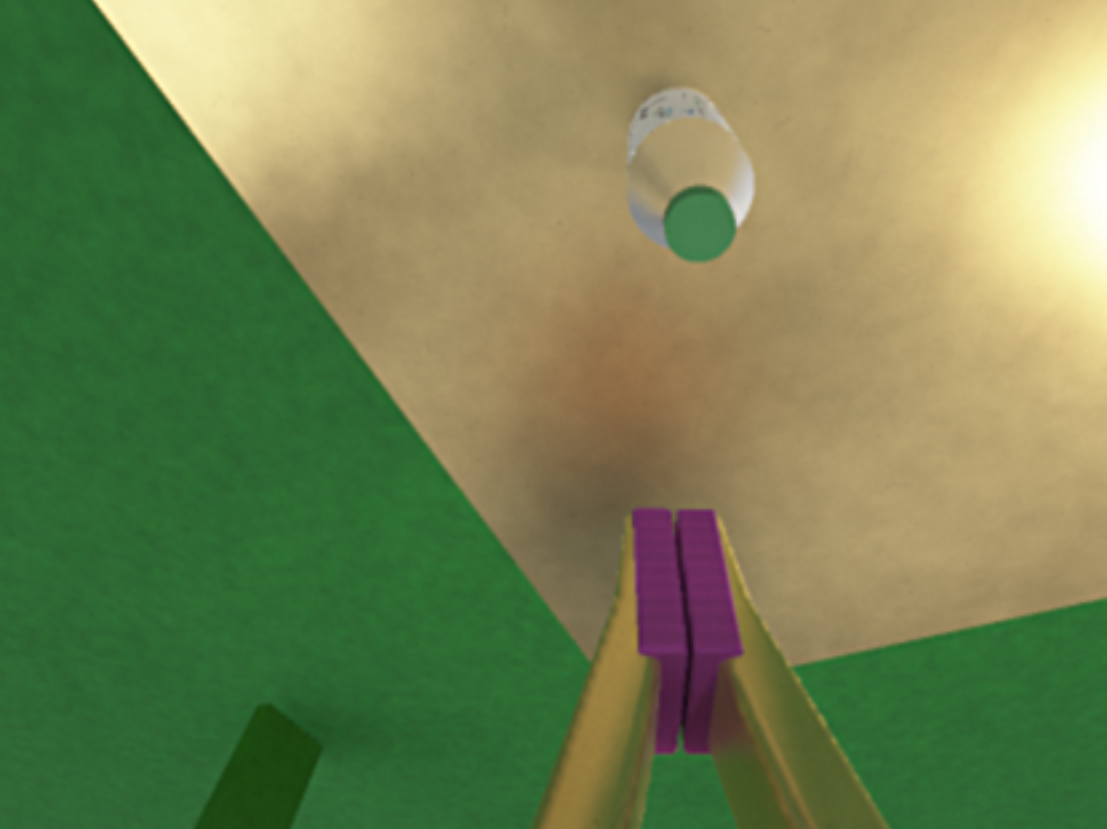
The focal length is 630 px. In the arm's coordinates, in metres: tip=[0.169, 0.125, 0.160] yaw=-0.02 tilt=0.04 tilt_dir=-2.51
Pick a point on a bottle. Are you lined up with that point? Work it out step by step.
Bottle: at (684, 169)
Spot straight below the gripper: (646, 186)
Error right in the image ≈ 0.017 m
Error up in the image ≈ 0.010 m
Image right, in the arm's axes = (cos(yaw), sin(yaw)) = (cos(-0.02), sin(-0.02)) = (1.000, -0.020)
Image up, in the arm's axes = (-sin(yaw), cos(yaw)) = (0.020, 1.000)
Move = error right · image right + error up · image up = 0.017 · (1.000, -0.020) + 0.010 · (0.020, 1.000) = (0.017, 0.010) m
New position = tip + move = (0.169, 0.125) + (0.017, 0.010) = (0.186, 0.135) m
Length of the move = √(0.017² + 0.010²) = 0.01972 m
Lined up (within 0.02 m)? 0.01972 < 0.02, so yes
